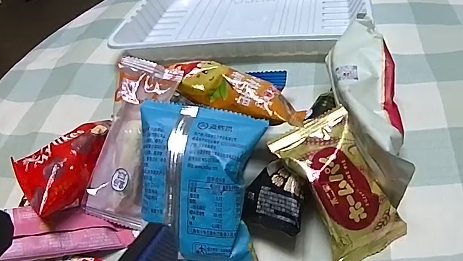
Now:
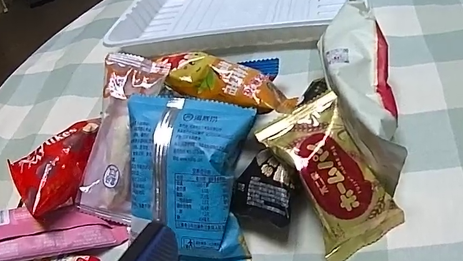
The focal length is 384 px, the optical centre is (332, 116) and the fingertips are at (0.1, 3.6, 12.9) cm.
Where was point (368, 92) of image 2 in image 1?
[376, 109]
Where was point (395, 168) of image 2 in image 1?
[402, 182]
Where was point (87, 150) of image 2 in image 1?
[95, 152]
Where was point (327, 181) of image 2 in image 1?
[337, 193]
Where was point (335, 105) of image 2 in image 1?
[345, 120]
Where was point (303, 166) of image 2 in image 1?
[315, 178]
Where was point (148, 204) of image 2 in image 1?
[160, 209]
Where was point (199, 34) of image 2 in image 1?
[205, 42]
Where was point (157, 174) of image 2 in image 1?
[170, 180]
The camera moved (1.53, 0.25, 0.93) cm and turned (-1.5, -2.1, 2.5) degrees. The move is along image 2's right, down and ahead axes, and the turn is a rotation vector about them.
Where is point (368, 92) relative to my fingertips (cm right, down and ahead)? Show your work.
Match in image 1: (376, 109)
Lens distortion: small
Corrected for the turn = (376, 109) rotated by (1.5, 2.1, -2.5) degrees = (390, 97)
Disparity in x = 390 - 368 = 22 px
Pixels from centre = 390 - 332 = 58 px
Depth = (focal length * move right - pixels from centre * move ahead) / disparity = (384 * 1.53 - 58 * 0.93) / 22 = (587.52 - 53.94) / 22 = 533.58 / 22 = 24.3 cm
Right of the camera = (x - centre x) * depth / focal length = (368 - 332) * 24.3 / 384 = 2.3 cm
Down from the camera = (y - centre y) * depth / focal length = (92 - 116) * 24.3 / 384 = -1.5 cm
From the fingertips = (right, down, depth) - fingertips = (2.3, -1.5, 24.3) - (0.1, 3.6, 12.9) = (2.2, -5.1, 11.4) cm
Would the fingertips close on that exact spot? no
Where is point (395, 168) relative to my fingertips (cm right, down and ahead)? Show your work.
Match in image 1: (402, 182)
Lens distortion: small
Corrected for the turn = (402, 182) rotated by (1.5, 2.1, -2.5) degrees = (419, 169)
Disparity in x = 419 - 395 = 24 px
Pixels from centre = 419 - 332 = 87 px
Depth = (focal length * move right - pixels from centre * move ahead) / disparity = (384 * 1.53 - 87 * 0.93) / 24 = (587.52 - 80.91) / 24 = 506.61 / 24 = 21.1 cm
Right of the camera = (x - centre x) * depth / focal length = (395 - 332) * 21.1 / 384 = 3.5 cm
Down from the camera = (y - centre y) * depth / focal length = (168 - 116) * 21.1 / 384 = 2.9 cm
From the fingertips = (right, down, depth) - fingertips = (3.5, 2.9, 21.1) - (0.1, 3.6, 12.9) = (3.4, -0.7, 8.2) cm
Would the fingertips close on that exact spot? no
